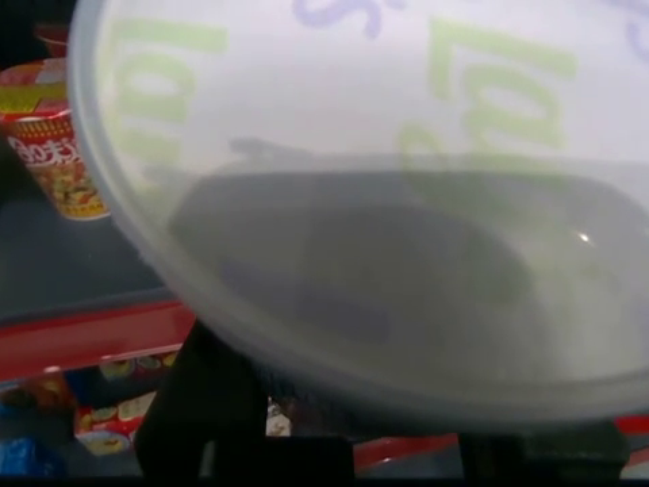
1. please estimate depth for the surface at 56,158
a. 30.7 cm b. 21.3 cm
a
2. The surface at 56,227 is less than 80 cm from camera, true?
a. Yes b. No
a
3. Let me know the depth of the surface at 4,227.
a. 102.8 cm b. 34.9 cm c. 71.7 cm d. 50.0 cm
b
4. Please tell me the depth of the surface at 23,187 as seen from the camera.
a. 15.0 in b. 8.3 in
a
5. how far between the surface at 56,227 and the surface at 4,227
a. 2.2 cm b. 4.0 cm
b
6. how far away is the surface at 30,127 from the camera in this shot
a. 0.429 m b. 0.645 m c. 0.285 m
c
